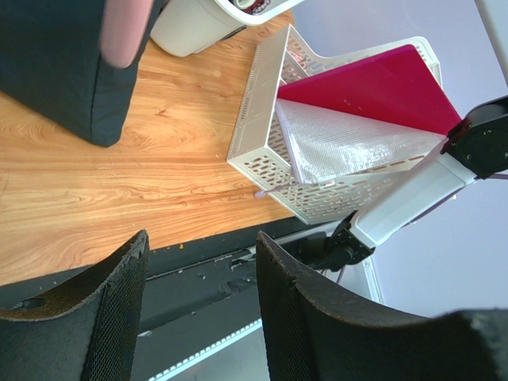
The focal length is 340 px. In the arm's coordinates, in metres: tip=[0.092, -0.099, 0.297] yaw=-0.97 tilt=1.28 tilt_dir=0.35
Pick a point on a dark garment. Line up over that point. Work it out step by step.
Dark garment: at (14, 46)
Spot straight below the gripper: (24, 274)
Error right in the picture ~ -0.064 m
Error up in the picture ~ 0.195 m
Picture right, in the arm's axes = (cos(yaw), sin(yaw)) = (cos(-0.97), sin(-0.97)) = (0.565, -0.825)
Picture up, in the arm's axes = (-sin(yaw), cos(yaw)) = (0.825, 0.565)
Move = error right * picture right + error up * picture up = -0.064 * (0.565, -0.825) + 0.195 * (0.825, 0.565) = (0.125, 0.163) m
Goal = tip + move = (0.092, -0.099) + (0.125, 0.163) = (0.217, 0.064) m
Distance to move = sqrt(0.125**2 + 0.163**2) = 0.205 m
Lined up before moving (within 0.02 m)? 0.205 >= 0.02, so no
